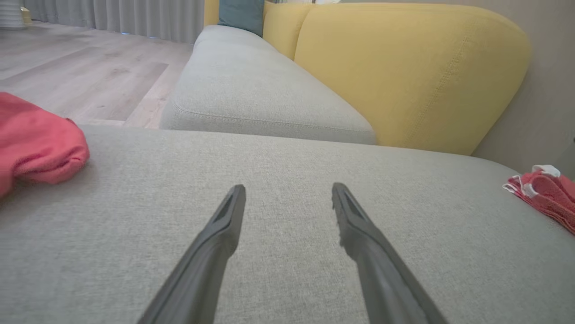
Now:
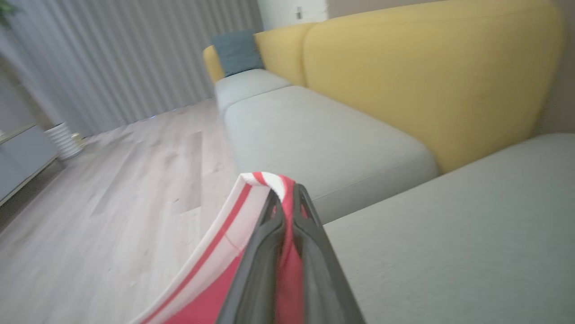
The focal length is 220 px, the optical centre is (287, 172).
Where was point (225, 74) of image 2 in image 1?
[219, 21]
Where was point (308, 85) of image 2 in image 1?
[294, 59]
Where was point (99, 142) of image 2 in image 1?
[49, 29]
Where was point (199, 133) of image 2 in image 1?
[164, 65]
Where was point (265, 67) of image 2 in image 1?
[262, 35]
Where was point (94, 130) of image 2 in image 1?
[50, 17]
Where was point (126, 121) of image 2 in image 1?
[93, 25]
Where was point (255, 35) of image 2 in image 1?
[266, 2]
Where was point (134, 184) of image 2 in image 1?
[62, 76]
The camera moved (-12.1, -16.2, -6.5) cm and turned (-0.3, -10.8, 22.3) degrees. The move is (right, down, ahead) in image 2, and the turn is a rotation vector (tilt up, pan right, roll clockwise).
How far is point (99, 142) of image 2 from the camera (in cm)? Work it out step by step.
Match in image 1: (49, 29)
Lens distortion: too large to triangulate
Depth ~ 266.5 cm
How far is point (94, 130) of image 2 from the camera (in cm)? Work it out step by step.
Match in image 1: (50, 17)
Lens distortion: too large to triangulate
Depth ~ 302.6 cm
